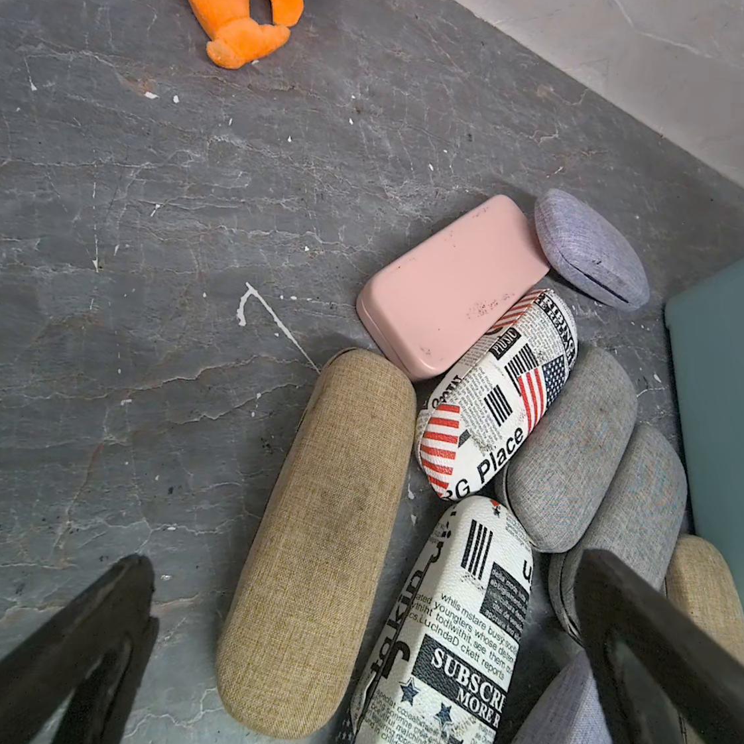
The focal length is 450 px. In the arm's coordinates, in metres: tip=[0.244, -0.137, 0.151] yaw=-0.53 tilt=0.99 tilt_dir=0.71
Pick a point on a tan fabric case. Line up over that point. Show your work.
Tan fabric case: at (317, 539)
Spot straight below the gripper: (250, 573)
Error right in the picture ≈ 0.027 m
Error up in the picture ≈ 0.013 m
Picture right, in the arm's axes = (cos(yaw), sin(yaw)) = (cos(-0.53), sin(-0.53)) = (0.863, -0.506)
Picture up, in the arm's axes = (-sin(yaw), cos(yaw)) = (0.506, 0.863)
Move = error right × picture right + error up × picture up = 0.027 × (0.863, -0.506) + 0.013 × (0.506, 0.863) = (0.030, -0.002) m
Goal = tip + move = (0.244, -0.137) + (0.030, -0.002) = (0.274, -0.139) m
Length of the move = √(0.030² + (-0.002)²) = 0.030 m
Already lined up (within 0.02 m)? 0.030 ≥ 0.02, so no
